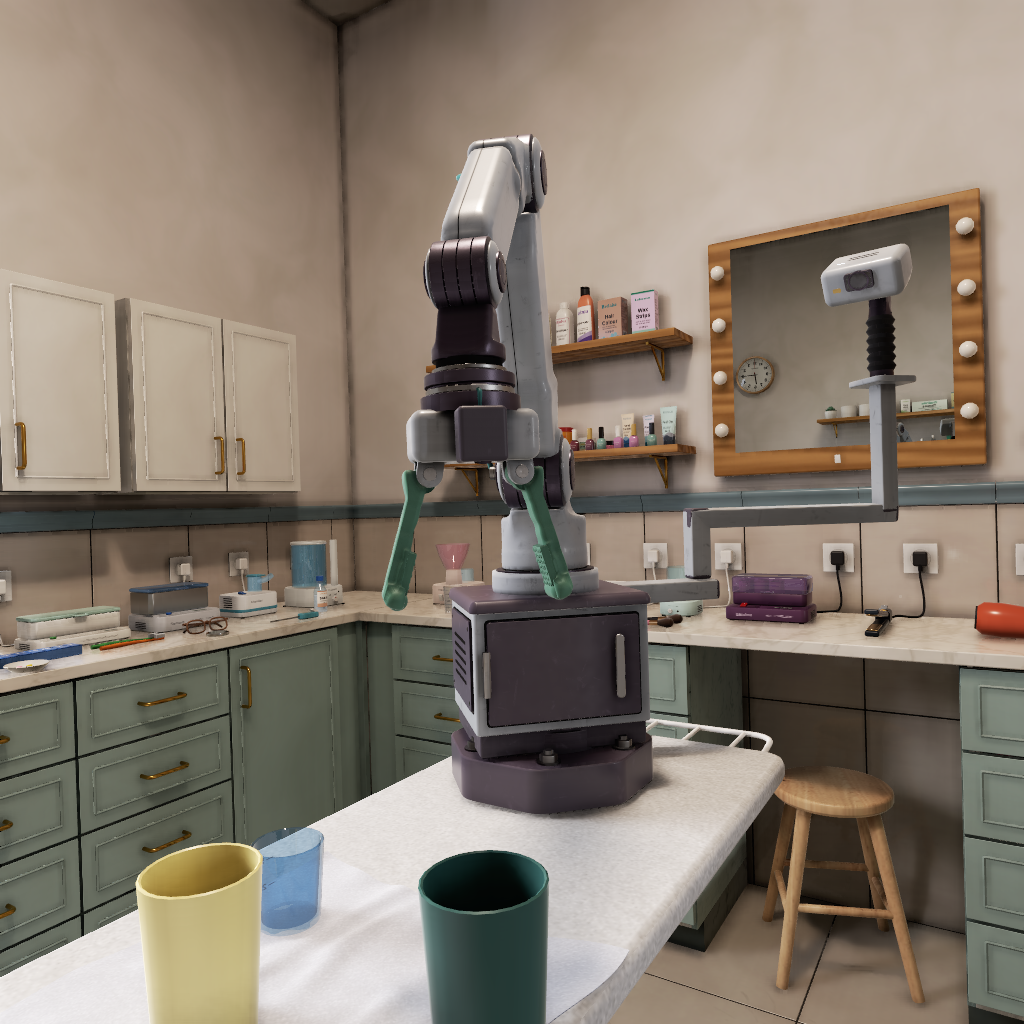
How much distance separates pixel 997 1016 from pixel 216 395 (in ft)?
8.519

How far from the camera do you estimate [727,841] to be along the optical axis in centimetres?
72.5

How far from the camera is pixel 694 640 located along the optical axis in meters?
1.921

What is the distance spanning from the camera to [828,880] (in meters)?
2.240

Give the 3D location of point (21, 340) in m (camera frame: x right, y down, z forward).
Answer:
(-1.245, -0.435, 1.929)

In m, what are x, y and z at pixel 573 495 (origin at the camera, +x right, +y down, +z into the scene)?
(0.216, -0.058, 2.667)

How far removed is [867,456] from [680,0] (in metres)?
1.574

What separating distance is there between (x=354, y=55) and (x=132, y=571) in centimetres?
229.6

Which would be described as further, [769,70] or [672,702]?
[769,70]

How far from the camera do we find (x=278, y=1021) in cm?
47.3

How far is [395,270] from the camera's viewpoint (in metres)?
3.077

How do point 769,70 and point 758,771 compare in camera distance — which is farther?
point 769,70

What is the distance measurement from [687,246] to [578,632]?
1948mm

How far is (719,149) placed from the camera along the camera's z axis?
2368mm

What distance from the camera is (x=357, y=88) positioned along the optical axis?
10.382ft

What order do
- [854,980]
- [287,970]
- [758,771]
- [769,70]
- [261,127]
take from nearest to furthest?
[287,970]
[758,771]
[854,980]
[769,70]
[261,127]

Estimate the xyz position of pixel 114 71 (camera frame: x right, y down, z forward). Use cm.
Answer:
(-124.7, -138.2, 238.3)

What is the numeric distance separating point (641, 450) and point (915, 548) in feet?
2.653

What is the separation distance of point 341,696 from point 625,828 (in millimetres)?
1908

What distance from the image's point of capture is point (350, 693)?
253.6 cm

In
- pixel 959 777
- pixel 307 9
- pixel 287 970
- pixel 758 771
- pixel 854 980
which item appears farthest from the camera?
pixel 307 9

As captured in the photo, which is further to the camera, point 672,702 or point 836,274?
point 672,702

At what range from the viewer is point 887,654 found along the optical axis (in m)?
1.686
